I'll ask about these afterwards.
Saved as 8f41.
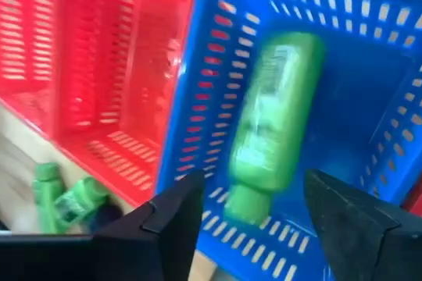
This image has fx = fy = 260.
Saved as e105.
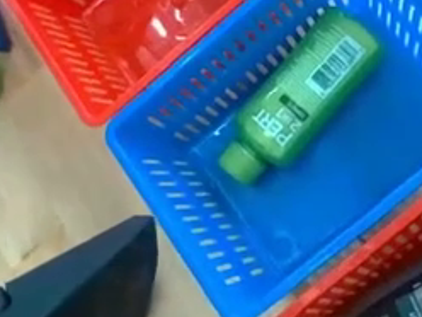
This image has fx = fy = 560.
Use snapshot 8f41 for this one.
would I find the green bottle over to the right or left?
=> right
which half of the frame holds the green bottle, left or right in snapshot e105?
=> right
